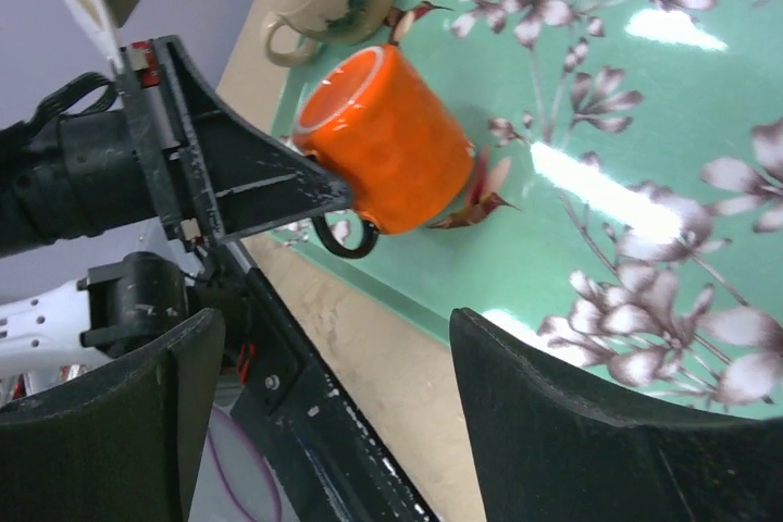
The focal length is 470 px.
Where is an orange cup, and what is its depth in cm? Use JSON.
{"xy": [378, 131], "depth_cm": 25.3}
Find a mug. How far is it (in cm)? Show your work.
Pixel: (331, 21)
Edges: (262, 33), (373, 33)
Size in pixels = 373 - 262 = 111 px
Real size ≈ 9.5 cm
Distance from the camera = focal length * real size / size in pixels = 470 * 9.5 / 111 = 40.2 cm
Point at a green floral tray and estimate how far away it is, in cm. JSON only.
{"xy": [625, 92], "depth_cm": 25.7}
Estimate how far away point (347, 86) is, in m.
0.26
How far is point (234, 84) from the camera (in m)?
0.56
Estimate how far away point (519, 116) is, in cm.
29.9
